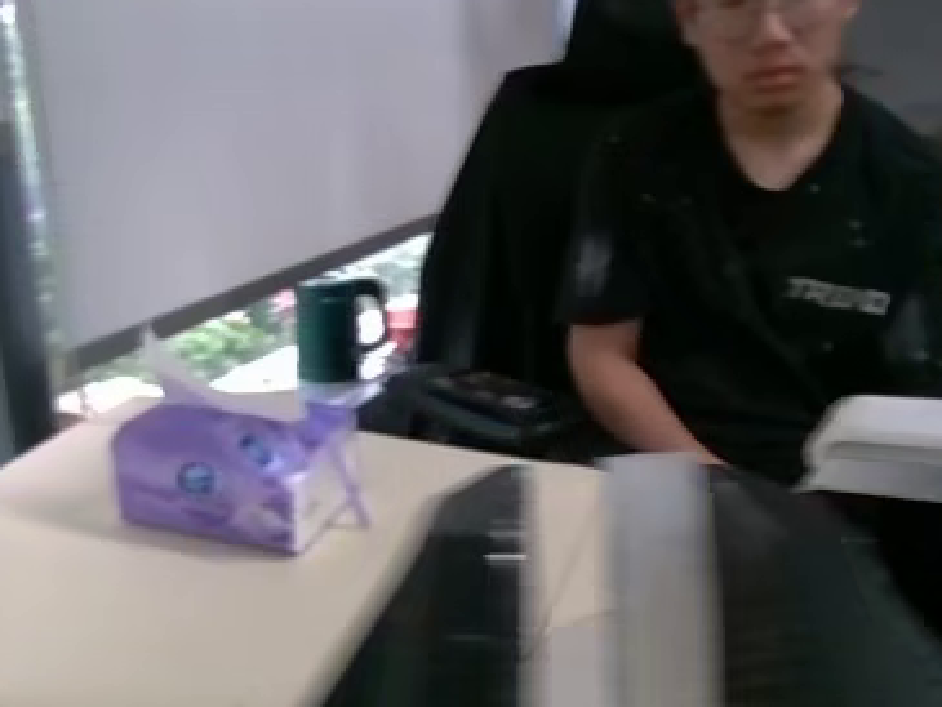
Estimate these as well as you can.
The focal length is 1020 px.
The true length of the purple tissue box, not its pixel size, is thirteen centimetres.
From the image, the width of the purple tissue box is estimated at seven centimetres.
